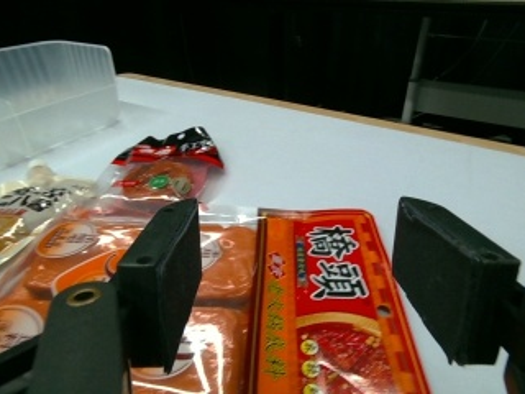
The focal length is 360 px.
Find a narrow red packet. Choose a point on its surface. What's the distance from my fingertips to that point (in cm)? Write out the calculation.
Where the fingertips would meet: pixel (295, 217), depth ≈ 11.2 cm
Narrow red packet: pixel (333, 345), depth ≈ 18.4 cm
Forward = object depth - fingertip depth = 18.4 - 11.2 = 7.2 cm
Right of the fingertips ≈ 2.6 cm
Down from the fingertips ≈ 7.0 cm
Total distance = √(forward² + right² + down²) = √(7.2² + 2.6² + 7.0²) = 10.4 cm
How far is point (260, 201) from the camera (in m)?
0.317
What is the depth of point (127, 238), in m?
0.231
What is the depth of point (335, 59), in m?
2.152
